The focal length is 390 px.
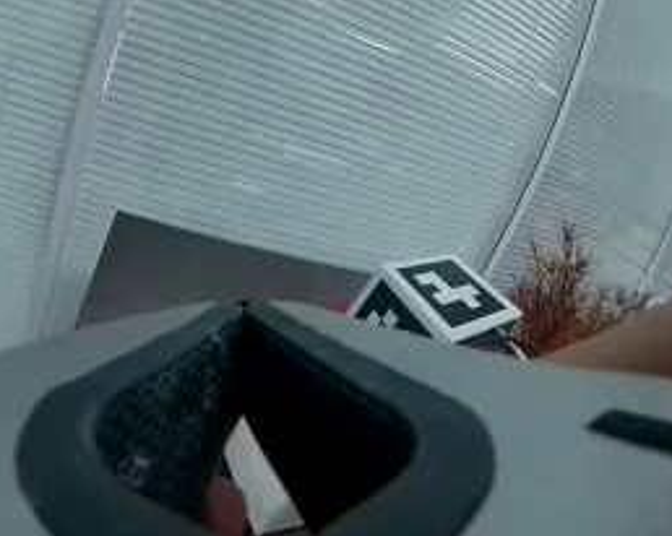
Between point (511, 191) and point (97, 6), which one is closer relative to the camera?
point (97, 6)

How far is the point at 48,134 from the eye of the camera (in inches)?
23.40

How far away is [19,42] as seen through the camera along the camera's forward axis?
47.8 centimetres

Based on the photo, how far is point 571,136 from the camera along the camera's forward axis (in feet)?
3.517

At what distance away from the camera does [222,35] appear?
601mm

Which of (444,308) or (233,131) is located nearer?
(444,308)

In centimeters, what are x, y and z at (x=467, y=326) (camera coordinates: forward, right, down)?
(23.3, 7.3, 3.4)

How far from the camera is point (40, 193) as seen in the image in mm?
654

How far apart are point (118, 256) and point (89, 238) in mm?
282

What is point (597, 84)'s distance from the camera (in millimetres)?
1018

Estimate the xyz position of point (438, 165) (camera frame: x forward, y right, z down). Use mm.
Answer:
(938, 252, -234)

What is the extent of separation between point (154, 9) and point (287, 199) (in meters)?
0.478

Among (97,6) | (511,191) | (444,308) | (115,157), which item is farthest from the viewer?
(511,191)

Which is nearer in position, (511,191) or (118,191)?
(118,191)

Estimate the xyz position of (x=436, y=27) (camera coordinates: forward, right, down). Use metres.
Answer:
(0.741, 0.239, -0.491)

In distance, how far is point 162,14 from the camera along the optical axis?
1.773 feet

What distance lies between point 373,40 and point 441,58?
175 mm

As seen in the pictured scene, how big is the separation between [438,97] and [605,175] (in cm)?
78.8

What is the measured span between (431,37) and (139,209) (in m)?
0.725

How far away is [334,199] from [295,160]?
0.449ft

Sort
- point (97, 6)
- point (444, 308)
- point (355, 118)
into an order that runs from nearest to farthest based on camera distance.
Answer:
point (444, 308)
point (97, 6)
point (355, 118)

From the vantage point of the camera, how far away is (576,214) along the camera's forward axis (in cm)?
127.1

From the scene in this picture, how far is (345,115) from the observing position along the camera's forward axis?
2.560ft
